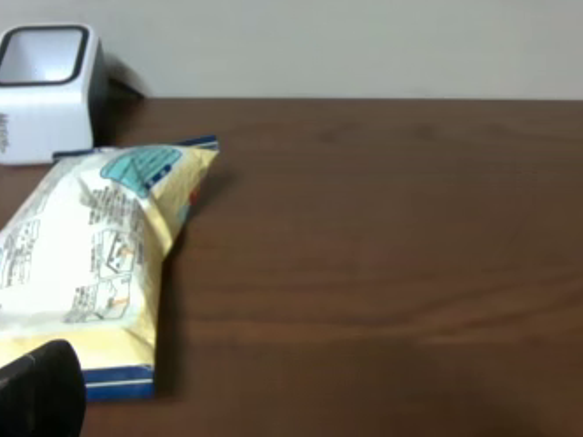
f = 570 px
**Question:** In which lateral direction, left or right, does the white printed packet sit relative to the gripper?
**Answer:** left

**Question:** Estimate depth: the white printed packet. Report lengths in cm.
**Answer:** 30.3 centimetres

